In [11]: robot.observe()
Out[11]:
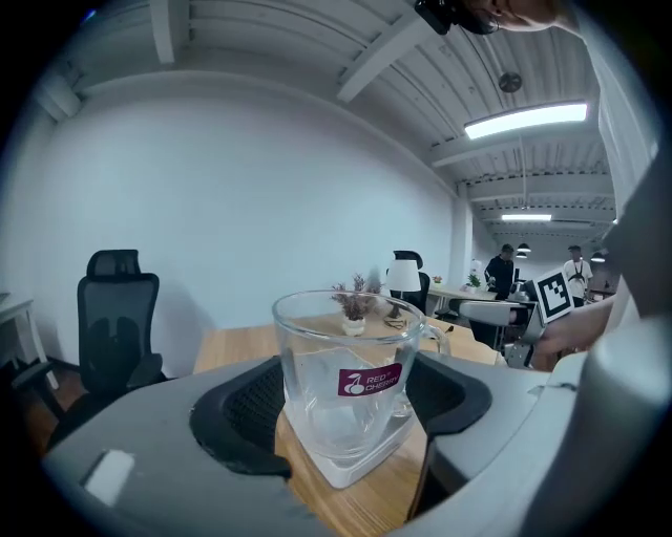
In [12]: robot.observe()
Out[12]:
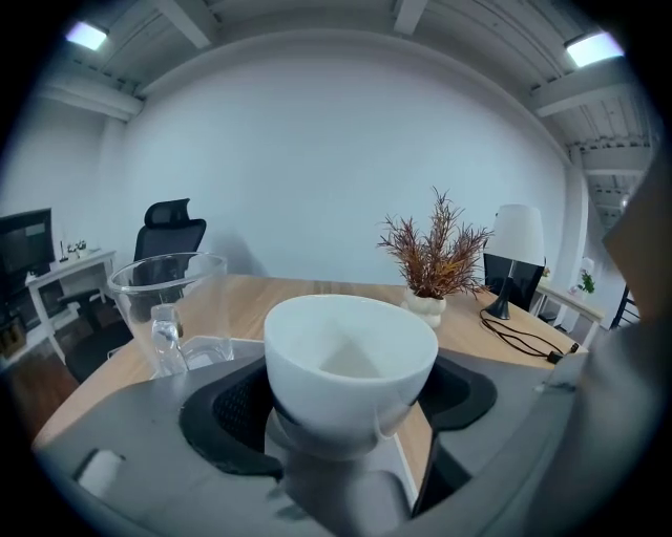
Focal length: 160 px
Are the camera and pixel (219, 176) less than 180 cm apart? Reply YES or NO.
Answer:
YES
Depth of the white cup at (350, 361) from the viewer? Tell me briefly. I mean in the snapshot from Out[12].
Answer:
About 10.5 cm.
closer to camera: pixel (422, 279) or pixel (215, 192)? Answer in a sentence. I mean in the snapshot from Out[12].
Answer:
I'd say pixel (422, 279).
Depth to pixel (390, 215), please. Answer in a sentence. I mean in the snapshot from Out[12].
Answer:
It's about 96.7 cm away.
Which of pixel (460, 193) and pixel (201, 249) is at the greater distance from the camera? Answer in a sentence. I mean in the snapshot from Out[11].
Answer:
I'd go with pixel (460, 193).
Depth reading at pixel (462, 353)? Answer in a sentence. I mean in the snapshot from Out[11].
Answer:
That's 49.1 cm.
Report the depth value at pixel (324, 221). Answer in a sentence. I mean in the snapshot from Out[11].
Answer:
Pixel (324, 221) sits about 130.9 cm away.
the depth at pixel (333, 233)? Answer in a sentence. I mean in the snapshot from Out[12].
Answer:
The camera is 99.8 cm from pixel (333, 233).
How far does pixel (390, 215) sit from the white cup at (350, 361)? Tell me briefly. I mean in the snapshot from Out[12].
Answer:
About 101.2 cm.
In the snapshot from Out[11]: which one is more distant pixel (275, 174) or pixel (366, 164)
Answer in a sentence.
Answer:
Pixel (366, 164) is further.
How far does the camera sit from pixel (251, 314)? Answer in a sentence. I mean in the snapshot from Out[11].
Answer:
It's roughly 109.2 cm from the lens.
